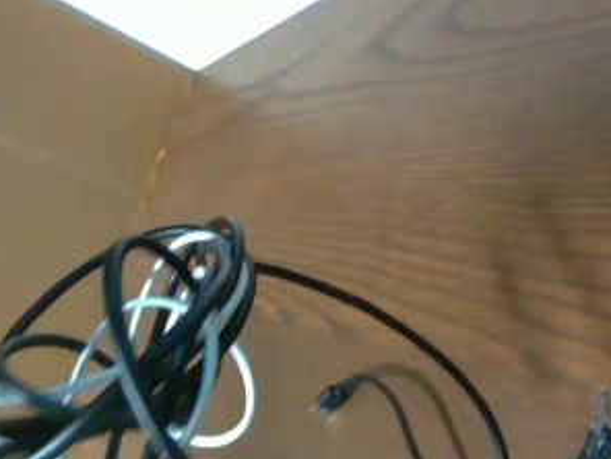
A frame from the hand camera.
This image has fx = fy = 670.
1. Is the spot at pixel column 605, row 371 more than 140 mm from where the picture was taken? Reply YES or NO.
YES
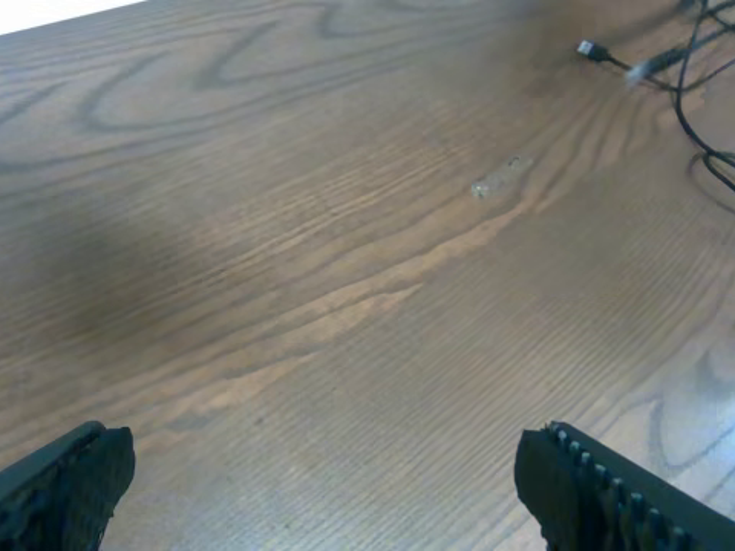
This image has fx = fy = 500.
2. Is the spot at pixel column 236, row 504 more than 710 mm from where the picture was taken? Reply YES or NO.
NO
